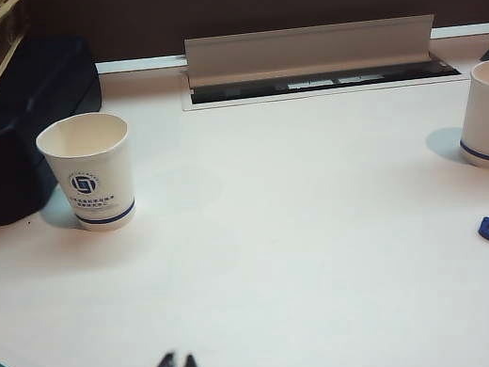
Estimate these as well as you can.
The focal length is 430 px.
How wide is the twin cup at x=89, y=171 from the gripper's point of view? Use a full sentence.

The span of the twin cup at x=89, y=171 from edge to edge is 2.5 in.

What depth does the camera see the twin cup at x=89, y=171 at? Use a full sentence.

Along the camera's viewing axis, the twin cup at x=89, y=171 is 13.1 in out.

